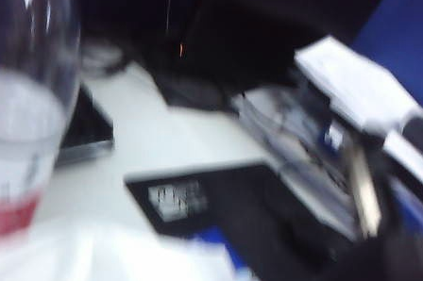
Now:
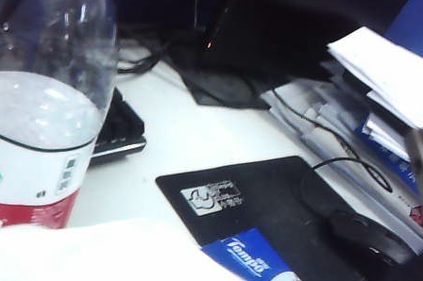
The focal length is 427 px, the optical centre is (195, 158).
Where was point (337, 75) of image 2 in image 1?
[303, 83]
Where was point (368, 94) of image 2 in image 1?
[330, 103]
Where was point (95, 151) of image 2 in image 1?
[63, 148]
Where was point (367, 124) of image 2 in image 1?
[329, 130]
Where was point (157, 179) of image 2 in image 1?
[125, 179]
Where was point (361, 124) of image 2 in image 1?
[323, 130]
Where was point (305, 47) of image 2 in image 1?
[274, 54]
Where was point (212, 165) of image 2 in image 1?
[180, 165]
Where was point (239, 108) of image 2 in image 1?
[209, 111]
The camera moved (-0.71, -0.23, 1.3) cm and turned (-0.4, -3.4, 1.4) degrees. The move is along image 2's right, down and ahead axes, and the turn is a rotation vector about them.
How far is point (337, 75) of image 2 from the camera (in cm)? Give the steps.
Same point in image 1: (303, 83)
Lens distortion: small
With the camera's turn undone = (303, 83) rotated by (0.4, 3.4, -1.4) degrees = (329, 76)
Shift in x = 329 − 337 = -8 px, too small to triangulate
Depth ≈ 57.9 cm
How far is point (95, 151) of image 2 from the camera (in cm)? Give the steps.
Same point in image 1: (63, 148)
Lens distortion: small
With the camera's turn undone = (63, 148) rotated by (0.4, 3.4, -1.4) degrees = (90, 148)
Shift in x = 90 − 95 = -5 px, too small to triangulate
Depth ≈ 35.4 cm
